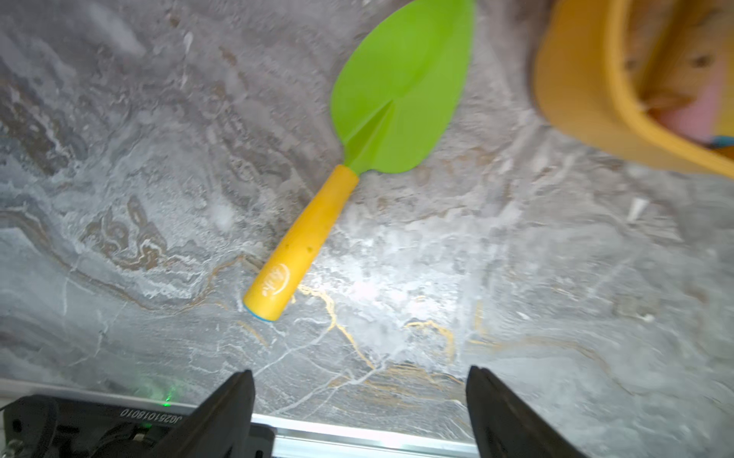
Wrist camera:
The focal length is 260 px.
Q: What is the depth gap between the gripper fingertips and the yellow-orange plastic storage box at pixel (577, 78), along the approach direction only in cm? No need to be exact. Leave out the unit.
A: 9
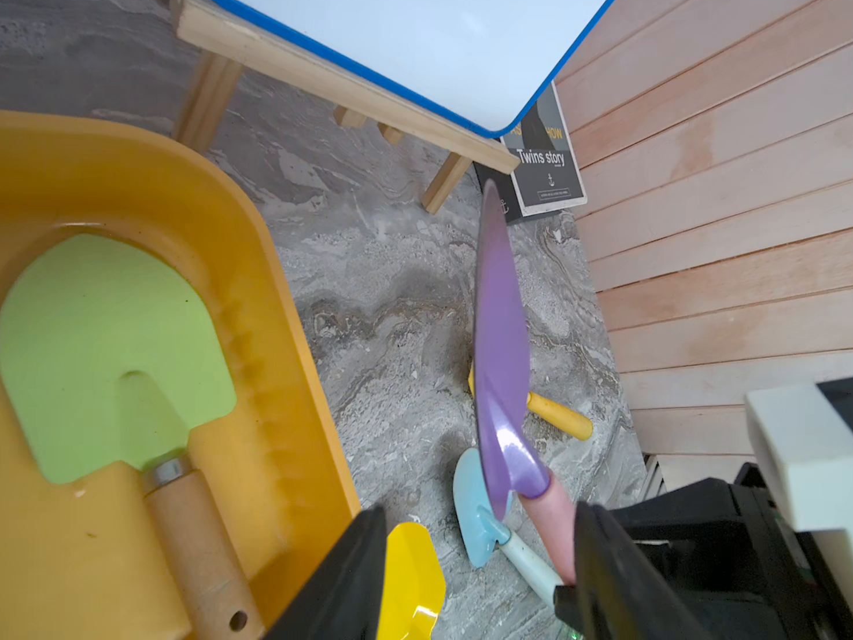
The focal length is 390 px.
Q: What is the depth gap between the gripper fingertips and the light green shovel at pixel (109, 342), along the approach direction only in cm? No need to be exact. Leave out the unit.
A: 8
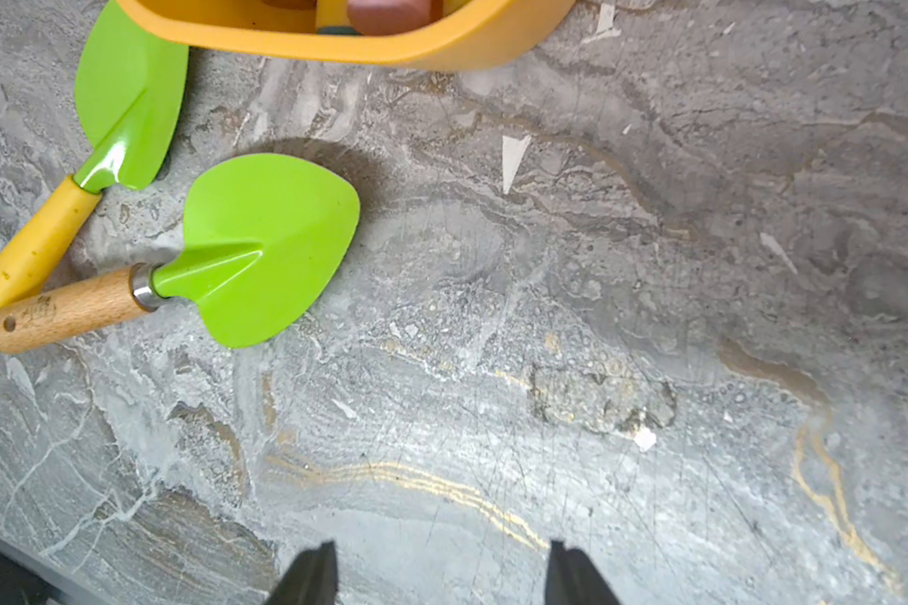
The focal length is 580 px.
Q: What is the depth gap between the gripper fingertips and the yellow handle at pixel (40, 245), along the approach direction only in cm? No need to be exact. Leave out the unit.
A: 18
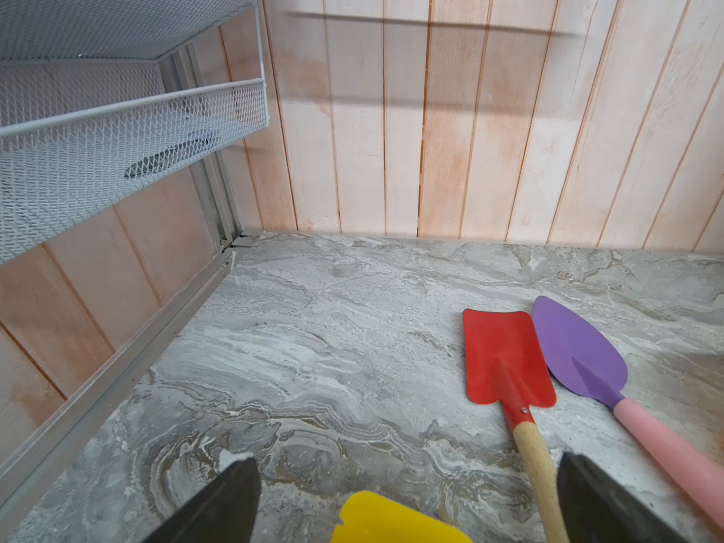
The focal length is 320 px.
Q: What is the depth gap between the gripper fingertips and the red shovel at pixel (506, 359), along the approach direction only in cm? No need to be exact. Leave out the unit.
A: 15
